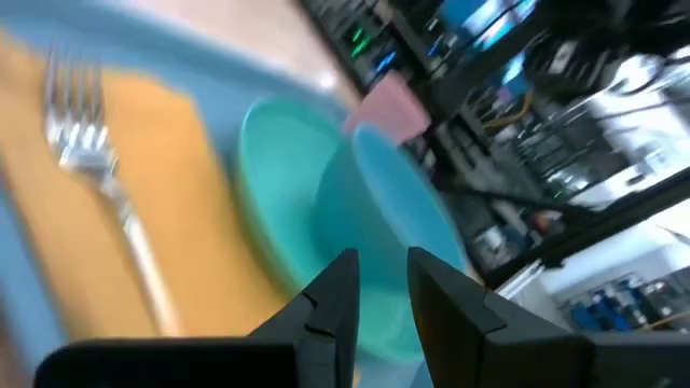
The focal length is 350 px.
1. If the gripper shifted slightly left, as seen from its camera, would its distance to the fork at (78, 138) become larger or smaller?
Smaller.
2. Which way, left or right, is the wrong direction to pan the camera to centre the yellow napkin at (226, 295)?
Right.
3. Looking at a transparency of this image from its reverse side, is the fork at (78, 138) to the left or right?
Right.
